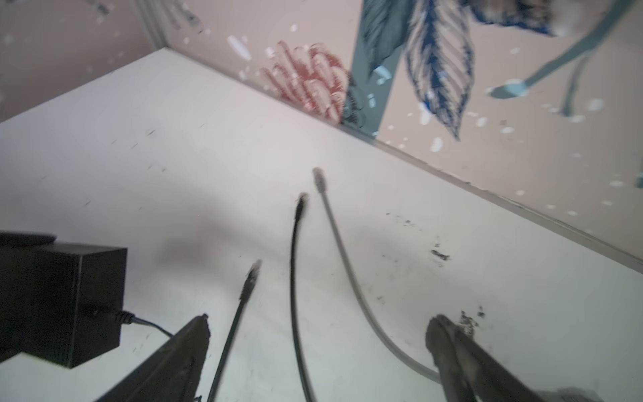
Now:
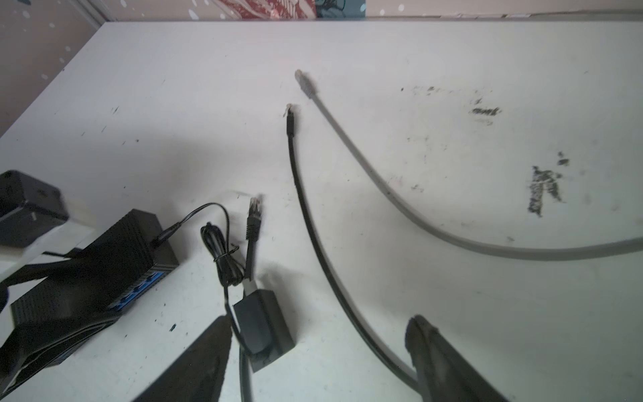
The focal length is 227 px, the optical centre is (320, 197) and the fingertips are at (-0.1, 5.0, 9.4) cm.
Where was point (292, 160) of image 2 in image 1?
[292, 241]
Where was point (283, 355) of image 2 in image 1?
out of view
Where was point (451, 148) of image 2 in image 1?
[411, 275]
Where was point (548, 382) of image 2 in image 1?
out of view
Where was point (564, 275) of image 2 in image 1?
out of view
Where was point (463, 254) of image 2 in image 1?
[401, 366]
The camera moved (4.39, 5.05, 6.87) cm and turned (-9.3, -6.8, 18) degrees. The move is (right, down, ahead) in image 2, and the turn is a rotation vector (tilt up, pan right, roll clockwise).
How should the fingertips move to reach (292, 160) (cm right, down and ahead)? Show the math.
Match in image 1: (292, 241)
Lens distortion: small, but non-square pixels can throw off triangulation
Depth by eye ≈ 26.0 cm
Right of the camera ≈ -3.2 cm
Down from the camera ≈ -3.9 cm
From the fingertips = (right, down, depth) − fingertips = (-3.2, -3.9, 26.0) − (-0.1, 5.0, 9.4) = (-3.1, -8.9, 16.6) cm
Between the fingers? no
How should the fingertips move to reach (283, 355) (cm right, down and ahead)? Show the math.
Match in image 1: out of view, so can't triangulate
Depth by eye ≈ 17.4 cm
Right of the camera ≈ -2.9 cm
Down from the camera ≈ 11.4 cm
From the fingertips = (right, down, depth) − fingertips = (-2.9, 11.4, 17.4) − (-0.1, 5.0, 9.4) = (-2.8, 6.4, 8.0) cm
Between the fingers? no
